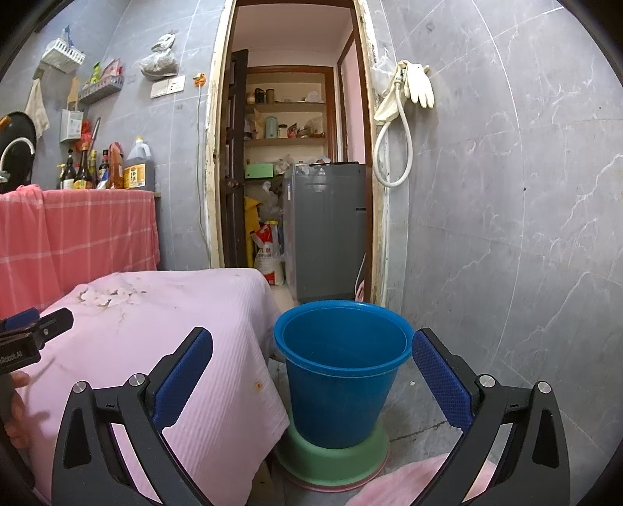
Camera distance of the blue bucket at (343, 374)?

31.2 cm

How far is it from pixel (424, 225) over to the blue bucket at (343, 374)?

73.8 cm

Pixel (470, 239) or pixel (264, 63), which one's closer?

Pixel (470, 239)

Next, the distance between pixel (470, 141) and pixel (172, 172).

108.2 cm

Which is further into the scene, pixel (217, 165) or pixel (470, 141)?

Pixel (217, 165)

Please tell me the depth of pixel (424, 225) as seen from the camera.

85.4 cm

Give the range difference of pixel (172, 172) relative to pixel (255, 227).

-102.7 cm

